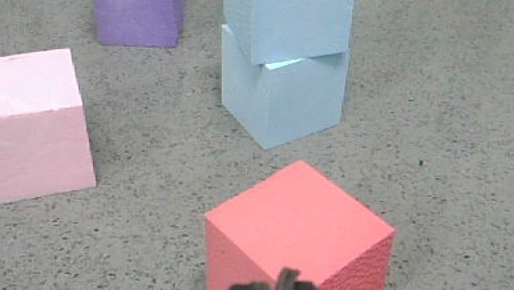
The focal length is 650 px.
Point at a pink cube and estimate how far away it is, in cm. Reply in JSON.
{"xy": [294, 220], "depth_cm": 28.7}
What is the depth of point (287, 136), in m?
0.42
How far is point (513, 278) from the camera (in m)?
0.34
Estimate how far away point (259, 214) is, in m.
0.29
